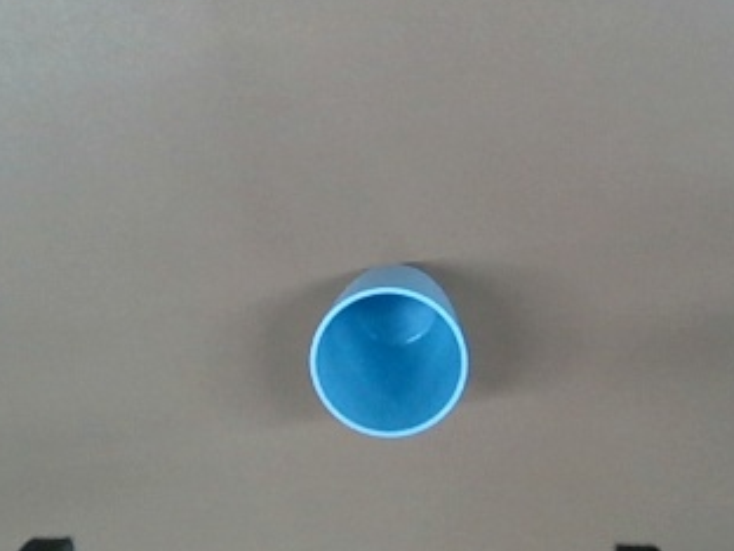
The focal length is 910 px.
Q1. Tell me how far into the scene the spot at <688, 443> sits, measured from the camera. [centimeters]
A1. Close to 56.2cm.

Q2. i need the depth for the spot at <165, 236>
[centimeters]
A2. Depth: 55.5cm.

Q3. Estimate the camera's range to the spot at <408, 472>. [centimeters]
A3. Maybe 58.1cm.

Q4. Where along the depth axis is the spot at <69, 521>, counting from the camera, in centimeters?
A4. Somewhere near 60.8cm.

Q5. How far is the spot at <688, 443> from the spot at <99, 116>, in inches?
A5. Roughly 16.1in.

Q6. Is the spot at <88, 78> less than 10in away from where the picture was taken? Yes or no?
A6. No.

